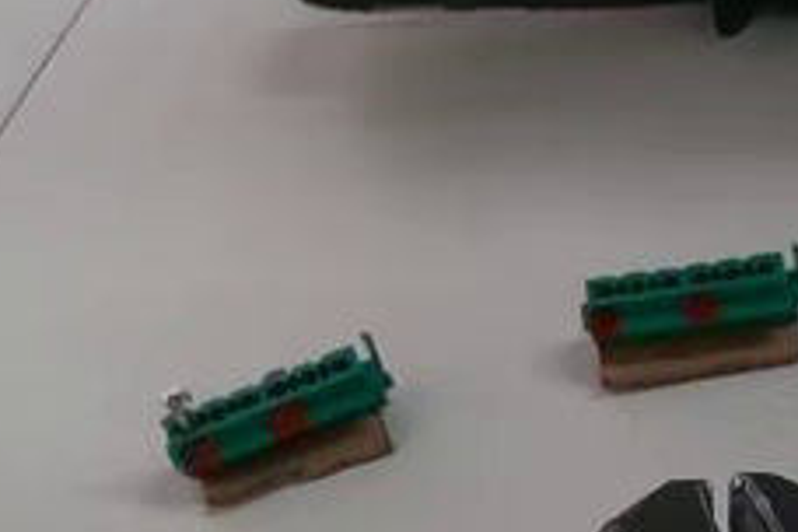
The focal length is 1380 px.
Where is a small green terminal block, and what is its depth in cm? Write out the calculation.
Position in the image: (302, 421)
Edge pixels: (169, 457), (390, 390)
Span in pixels = √((390 - 169)² + (457 - 390)²) = 231 px
Physical span ≈ 4.7 cm
Distance from the camera = focal length · physical span / span in pixels = 1380 · 4.7 / 231 = 28.1 cm
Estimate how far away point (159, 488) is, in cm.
28.9
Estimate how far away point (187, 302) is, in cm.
32.7
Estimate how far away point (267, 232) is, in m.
0.340
